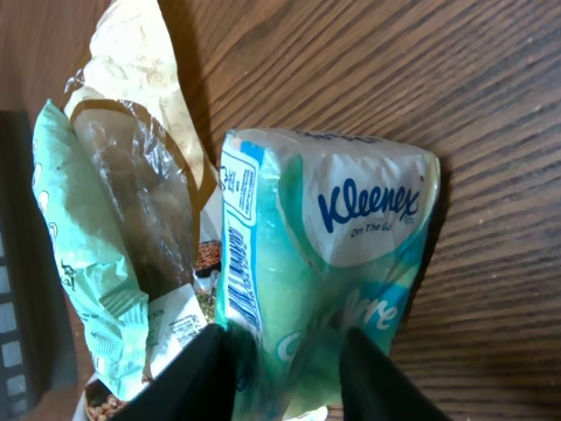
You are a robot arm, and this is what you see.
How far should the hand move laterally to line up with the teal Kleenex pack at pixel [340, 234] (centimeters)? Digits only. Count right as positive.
+1.3
